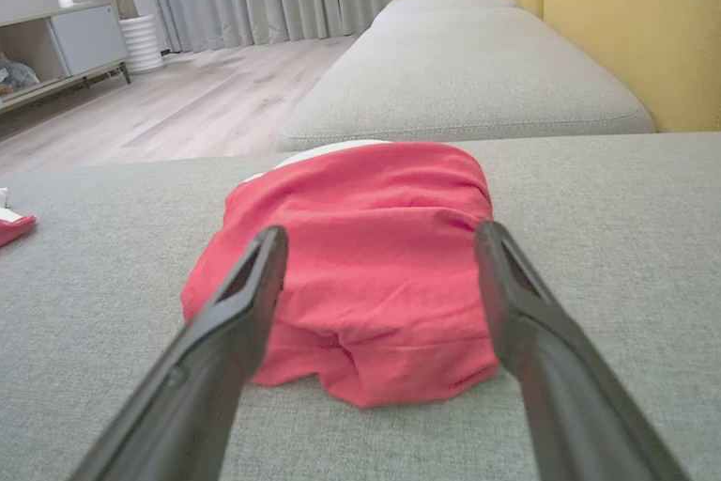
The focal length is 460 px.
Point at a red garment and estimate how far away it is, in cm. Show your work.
Position in the image: (379, 208)
Edges: (332, 153), (342, 399)
Span in pixels = √((342 − 332)² + (399 − 153)²) = 246 px
Real span ≈ 13.3 cm
Distance from the camera = focal length × real span / span in pixels = 460 × 13.3 / 246 = 24.9 cm
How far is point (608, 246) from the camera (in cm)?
28.3
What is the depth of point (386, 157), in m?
0.27
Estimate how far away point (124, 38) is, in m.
3.08
